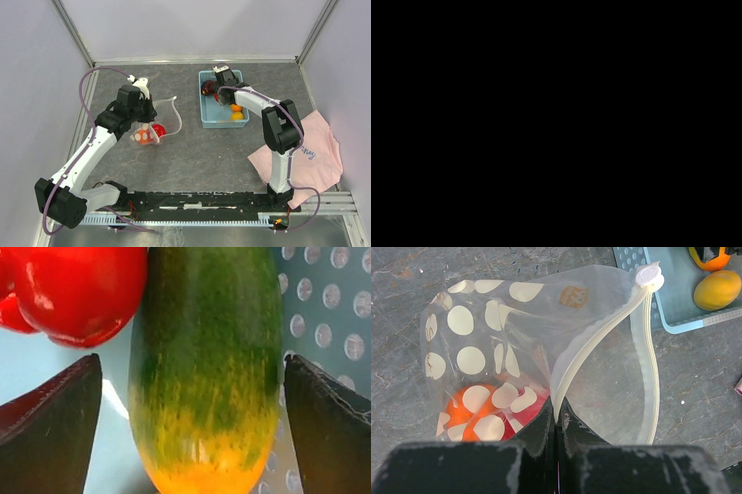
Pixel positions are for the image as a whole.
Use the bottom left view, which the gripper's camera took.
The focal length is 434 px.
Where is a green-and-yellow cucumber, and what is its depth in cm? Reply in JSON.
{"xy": [208, 343], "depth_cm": 13.5}
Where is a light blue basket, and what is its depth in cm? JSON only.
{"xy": [352, 267], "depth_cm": 14.8}
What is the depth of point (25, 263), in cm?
11.6
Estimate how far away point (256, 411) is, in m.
0.14
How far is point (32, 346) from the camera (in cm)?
17.5
